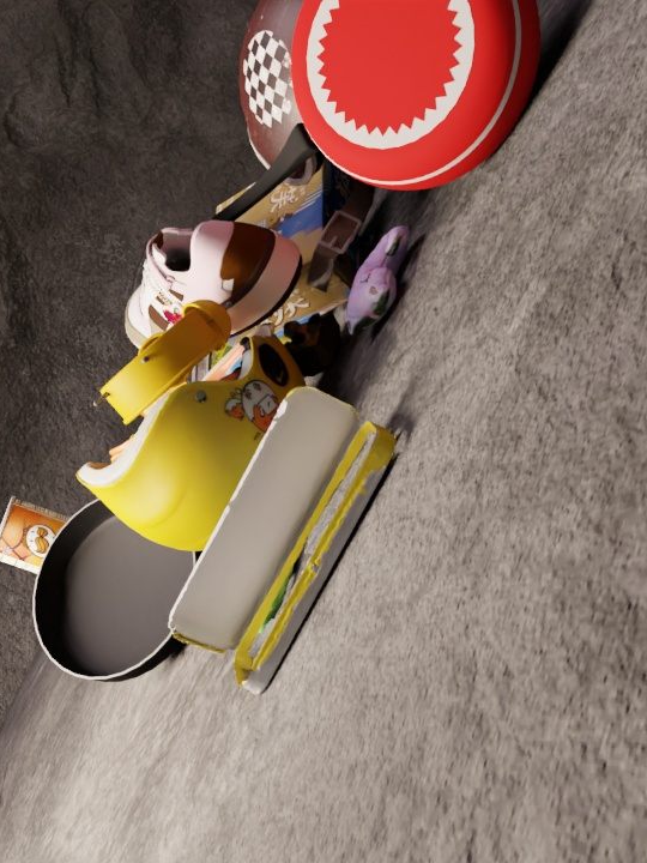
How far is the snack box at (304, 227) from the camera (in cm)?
119.4
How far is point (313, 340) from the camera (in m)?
1.02
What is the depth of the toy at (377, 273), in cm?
96.5
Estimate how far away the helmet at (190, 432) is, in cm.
99.5
